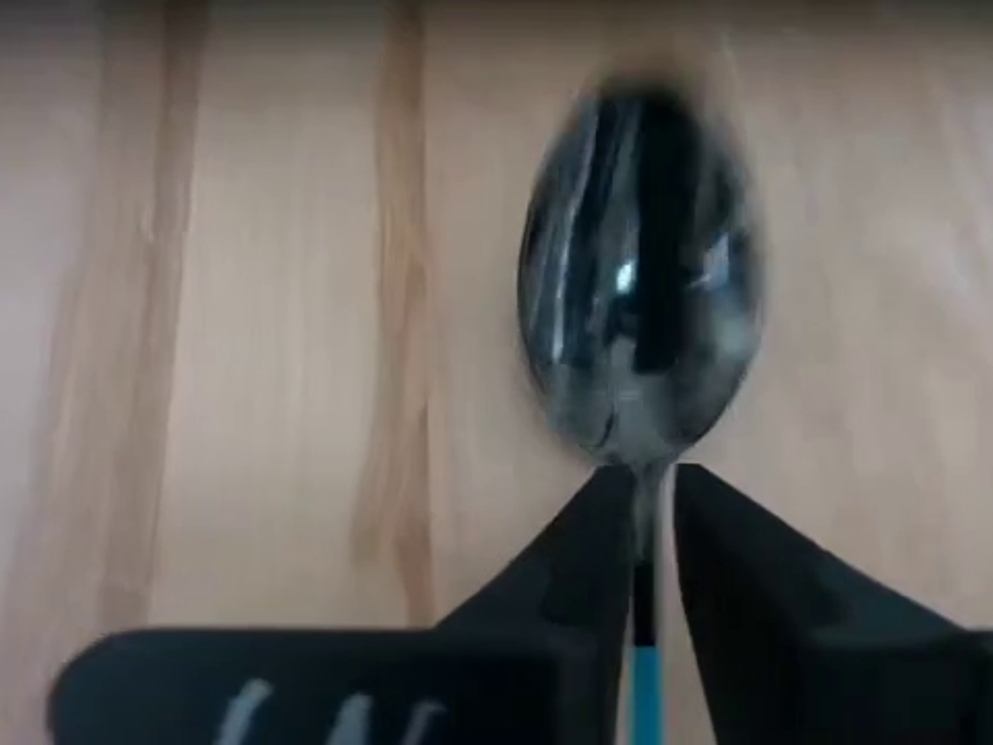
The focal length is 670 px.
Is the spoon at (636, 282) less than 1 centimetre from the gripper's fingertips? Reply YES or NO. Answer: NO.
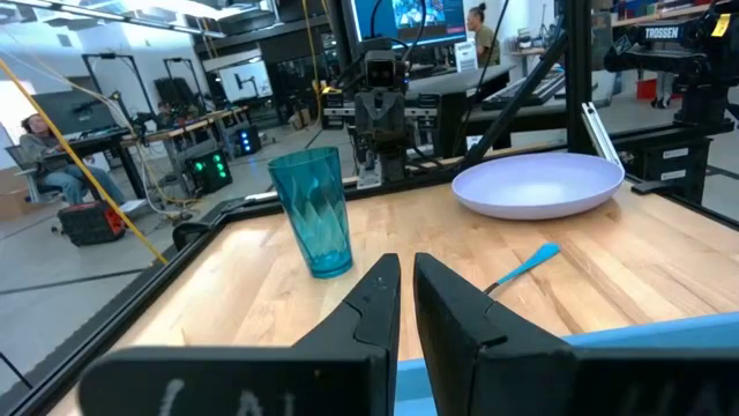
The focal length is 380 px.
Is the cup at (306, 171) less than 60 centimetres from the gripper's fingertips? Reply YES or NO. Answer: YES.
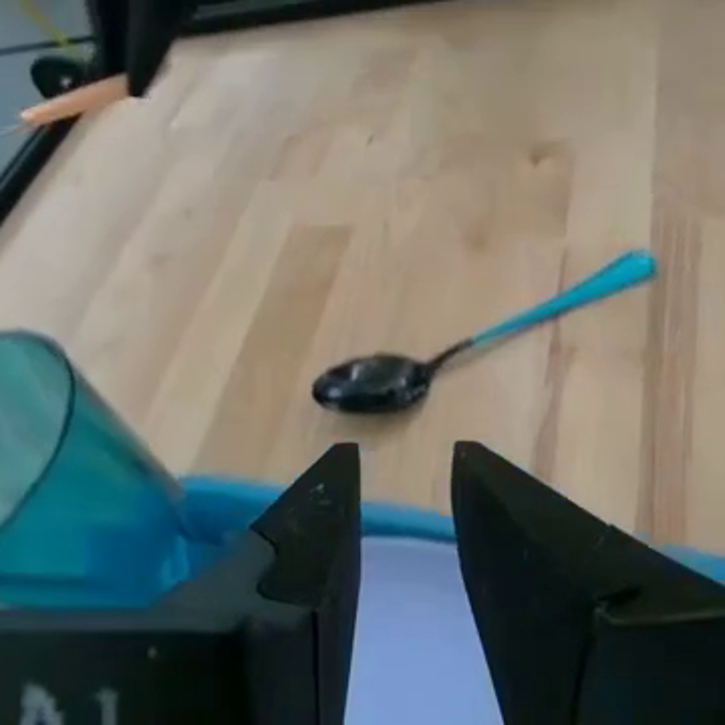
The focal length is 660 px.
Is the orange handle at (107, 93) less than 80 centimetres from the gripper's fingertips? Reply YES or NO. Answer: YES.
